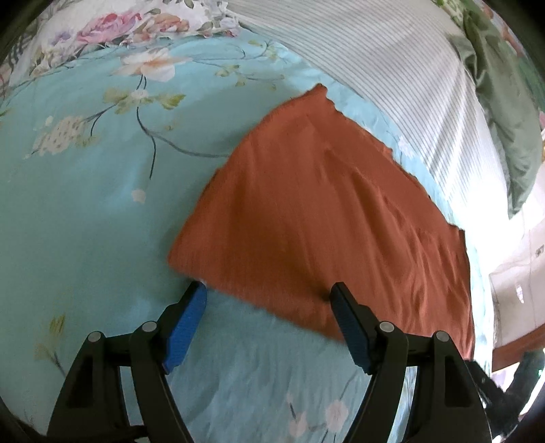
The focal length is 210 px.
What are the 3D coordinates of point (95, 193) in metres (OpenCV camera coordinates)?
(-0.110, -0.023, 0.099)

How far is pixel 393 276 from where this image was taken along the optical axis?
0.177 m

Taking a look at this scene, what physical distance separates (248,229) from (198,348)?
7.8cm

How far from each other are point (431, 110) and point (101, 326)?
58.3 centimetres

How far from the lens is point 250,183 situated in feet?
0.469

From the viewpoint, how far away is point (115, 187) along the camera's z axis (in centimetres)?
10.9

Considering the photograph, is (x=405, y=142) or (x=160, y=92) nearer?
(x=160, y=92)

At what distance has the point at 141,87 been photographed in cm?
15.0

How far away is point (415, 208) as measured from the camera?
263 mm

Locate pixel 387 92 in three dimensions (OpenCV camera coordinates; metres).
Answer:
(0.248, -0.285, 0.318)

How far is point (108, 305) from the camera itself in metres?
0.081

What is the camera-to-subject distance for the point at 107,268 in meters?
0.089

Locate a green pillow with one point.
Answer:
(504, 112)

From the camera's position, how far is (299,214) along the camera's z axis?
0.153 m

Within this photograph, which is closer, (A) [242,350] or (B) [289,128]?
(A) [242,350]

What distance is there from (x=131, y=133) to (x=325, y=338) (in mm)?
213

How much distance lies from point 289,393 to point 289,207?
0.128m

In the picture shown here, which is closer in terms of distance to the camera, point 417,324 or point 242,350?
point 242,350
